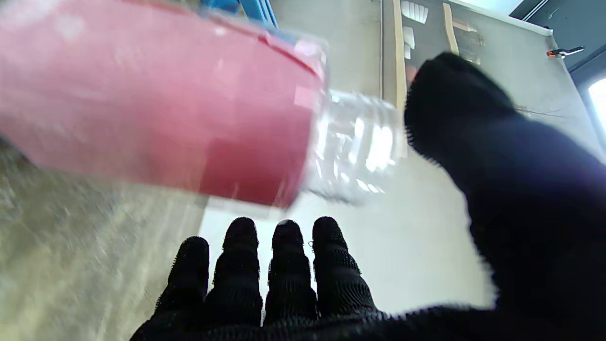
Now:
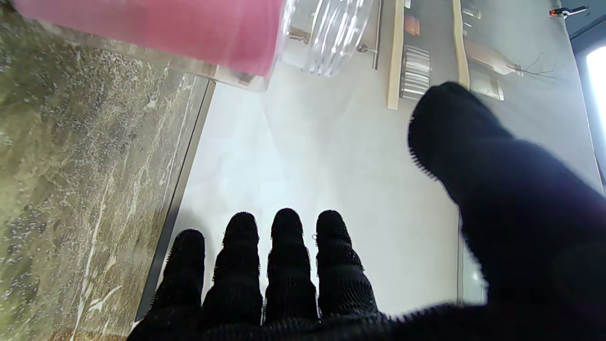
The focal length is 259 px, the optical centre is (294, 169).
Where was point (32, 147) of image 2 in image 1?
[39, 280]
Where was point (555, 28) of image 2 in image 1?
[555, 68]
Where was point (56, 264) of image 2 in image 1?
out of view
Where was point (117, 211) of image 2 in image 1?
[124, 303]
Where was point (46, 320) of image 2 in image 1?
out of view
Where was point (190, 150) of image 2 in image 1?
[199, 211]
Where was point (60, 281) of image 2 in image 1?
out of view
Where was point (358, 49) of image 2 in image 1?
hidden
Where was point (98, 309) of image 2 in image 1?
out of view
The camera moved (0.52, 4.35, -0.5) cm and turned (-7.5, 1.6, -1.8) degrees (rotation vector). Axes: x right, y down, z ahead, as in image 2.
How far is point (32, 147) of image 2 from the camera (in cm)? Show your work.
Same point in image 1: (39, 280)
Lens distortion: small
Without the rotation = (39, 280) rotated by (7.5, -1.6, 1.8) degrees = (33, 236)
Disparity in y = 236 - 147 = 89 px
Pixels from centre = 236 - 169 = 67 px
Depth = (focal length * move down - pixels from centre * move ahead) / disparity = (259 * 4.35 - 67 * (-0.5)) / 89 = (1126.65 - (-33.5)) / 89 = 1160.15 / 89 = 13.0 cm
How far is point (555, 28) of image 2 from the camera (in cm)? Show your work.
Same point in image 1: (555, 68)
Lens distortion: too large to triangulate
Estimated depth: about 85.2 cm
